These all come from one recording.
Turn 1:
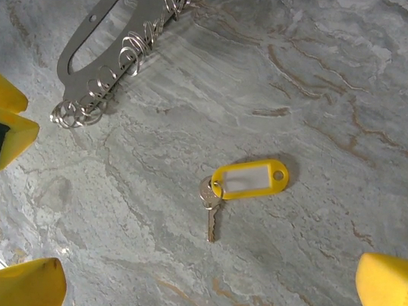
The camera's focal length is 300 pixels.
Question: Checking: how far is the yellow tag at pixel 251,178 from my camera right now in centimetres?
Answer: 18.6

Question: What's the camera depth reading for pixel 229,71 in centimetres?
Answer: 21.2

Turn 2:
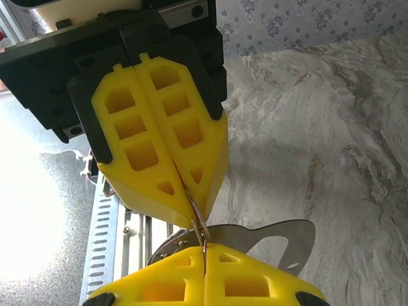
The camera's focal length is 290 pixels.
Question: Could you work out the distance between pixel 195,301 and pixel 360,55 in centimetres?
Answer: 68.8

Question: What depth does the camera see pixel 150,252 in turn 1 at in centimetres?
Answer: 20.0

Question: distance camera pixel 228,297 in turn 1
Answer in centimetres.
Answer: 17.5

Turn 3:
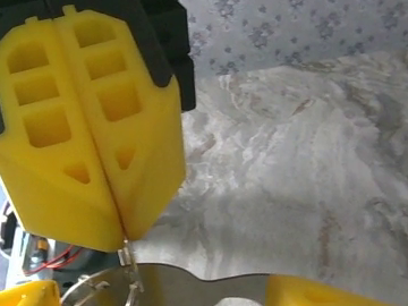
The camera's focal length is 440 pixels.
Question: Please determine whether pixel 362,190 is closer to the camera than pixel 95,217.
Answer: No.

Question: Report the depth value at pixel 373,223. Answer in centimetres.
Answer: 48.5

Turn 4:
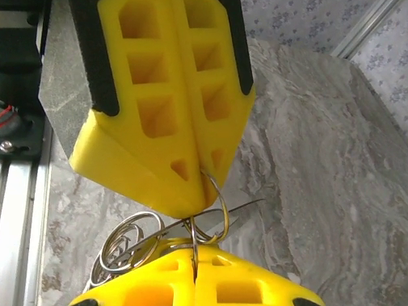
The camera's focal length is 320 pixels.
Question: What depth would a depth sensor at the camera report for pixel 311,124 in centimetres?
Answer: 61.0

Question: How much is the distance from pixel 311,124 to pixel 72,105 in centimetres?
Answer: 58.5

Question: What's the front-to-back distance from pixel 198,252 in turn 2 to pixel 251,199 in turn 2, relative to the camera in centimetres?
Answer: 33.2

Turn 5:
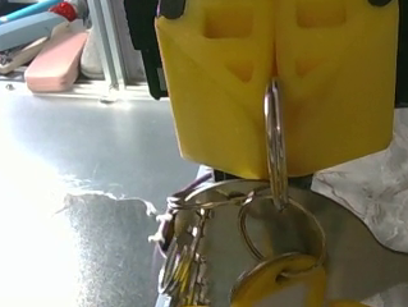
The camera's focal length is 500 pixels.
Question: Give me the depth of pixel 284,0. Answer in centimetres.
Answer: 10.2

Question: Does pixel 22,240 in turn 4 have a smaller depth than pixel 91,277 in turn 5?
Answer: Yes.

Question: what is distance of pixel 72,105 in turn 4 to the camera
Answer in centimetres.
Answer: 7.8

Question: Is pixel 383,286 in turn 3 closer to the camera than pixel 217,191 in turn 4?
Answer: No.

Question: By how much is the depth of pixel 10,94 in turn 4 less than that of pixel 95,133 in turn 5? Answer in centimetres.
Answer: 34.2

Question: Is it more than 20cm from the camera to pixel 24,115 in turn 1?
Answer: Yes.

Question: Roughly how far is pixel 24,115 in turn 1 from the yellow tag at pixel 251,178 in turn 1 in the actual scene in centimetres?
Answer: 22.5

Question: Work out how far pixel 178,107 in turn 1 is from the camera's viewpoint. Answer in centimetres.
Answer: 22.0

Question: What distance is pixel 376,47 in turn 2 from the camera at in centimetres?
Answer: 63.0

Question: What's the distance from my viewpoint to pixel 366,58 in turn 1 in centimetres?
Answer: 18.0

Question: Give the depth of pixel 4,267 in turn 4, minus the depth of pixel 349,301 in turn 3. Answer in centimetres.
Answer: 21.1

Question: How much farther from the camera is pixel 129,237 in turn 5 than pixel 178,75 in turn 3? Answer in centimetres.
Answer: 36.7

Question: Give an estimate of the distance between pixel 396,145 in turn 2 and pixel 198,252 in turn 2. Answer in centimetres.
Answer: 47.7

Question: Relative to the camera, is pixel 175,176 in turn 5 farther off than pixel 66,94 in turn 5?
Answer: No.

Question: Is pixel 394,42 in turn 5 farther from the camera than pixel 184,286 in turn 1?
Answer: No.

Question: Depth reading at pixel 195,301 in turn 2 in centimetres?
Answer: 6.2

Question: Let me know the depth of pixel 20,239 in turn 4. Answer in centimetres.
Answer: 31.2

